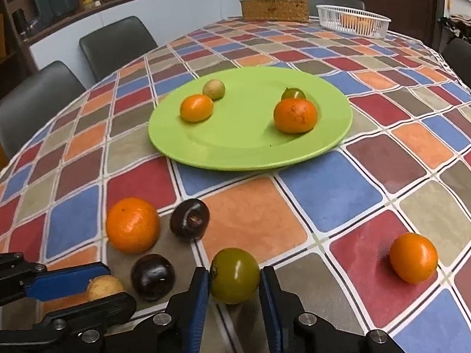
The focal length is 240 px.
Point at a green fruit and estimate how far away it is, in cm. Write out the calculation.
Position in the image: (235, 273)
Edges: (211, 276), (259, 276)
Size in the image = 259 - 211 = 48 px
True size ≈ 2.4 cm
Distance = focal length · true size / size in the image = 240 · 2.4 / 48 = 12.0 cm
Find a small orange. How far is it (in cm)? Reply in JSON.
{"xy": [412, 252], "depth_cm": 11.4}
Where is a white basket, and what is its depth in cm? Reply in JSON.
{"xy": [344, 20], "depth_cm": 51.5}
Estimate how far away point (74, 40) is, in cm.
68.6
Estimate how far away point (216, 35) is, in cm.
59.8
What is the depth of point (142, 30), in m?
0.90
